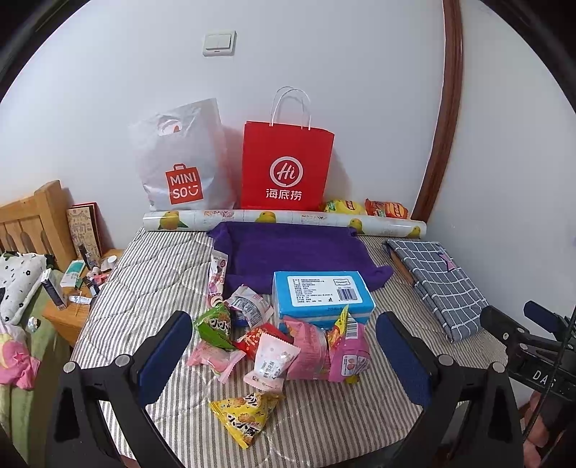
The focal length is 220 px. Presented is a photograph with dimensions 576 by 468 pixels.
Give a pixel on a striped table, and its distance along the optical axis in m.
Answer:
(151, 273), 0.402 m

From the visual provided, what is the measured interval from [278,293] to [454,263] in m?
0.547

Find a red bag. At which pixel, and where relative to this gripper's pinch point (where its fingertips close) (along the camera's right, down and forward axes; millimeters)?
(286, 169), offset (7, -241, 411)

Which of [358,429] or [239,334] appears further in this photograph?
[239,334]

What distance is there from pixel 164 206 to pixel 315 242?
1.332ft

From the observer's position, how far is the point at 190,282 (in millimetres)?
402

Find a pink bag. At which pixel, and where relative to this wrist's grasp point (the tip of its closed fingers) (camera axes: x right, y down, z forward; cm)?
[347,356], offset (8.0, 9.9, 11.8)

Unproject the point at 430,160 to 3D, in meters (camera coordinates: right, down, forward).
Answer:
(0.570, -0.351, 0.672)

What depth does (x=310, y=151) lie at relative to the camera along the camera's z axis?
519 millimetres

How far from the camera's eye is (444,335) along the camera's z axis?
0.342m

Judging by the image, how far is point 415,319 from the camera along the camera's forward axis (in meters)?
0.382

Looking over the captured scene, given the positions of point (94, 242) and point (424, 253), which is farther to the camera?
point (94, 242)

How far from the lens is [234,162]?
24.30 inches

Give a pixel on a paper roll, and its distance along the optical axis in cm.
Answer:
(284, 217), 55.9 cm

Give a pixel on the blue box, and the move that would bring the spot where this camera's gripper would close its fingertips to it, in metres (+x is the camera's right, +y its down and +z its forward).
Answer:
(320,293), offset (0.057, 0.032, 0.206)

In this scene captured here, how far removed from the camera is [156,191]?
1.627 ft

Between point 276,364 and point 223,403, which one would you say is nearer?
point 223,403

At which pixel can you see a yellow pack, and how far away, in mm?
(247, 412), 187 mm

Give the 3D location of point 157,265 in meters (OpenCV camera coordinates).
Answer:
(-0.275, 0.033, 0.424)

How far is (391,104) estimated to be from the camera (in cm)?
55.1

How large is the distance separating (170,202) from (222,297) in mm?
330

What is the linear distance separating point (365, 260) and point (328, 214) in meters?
0.175

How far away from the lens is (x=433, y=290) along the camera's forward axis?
0.403 metres
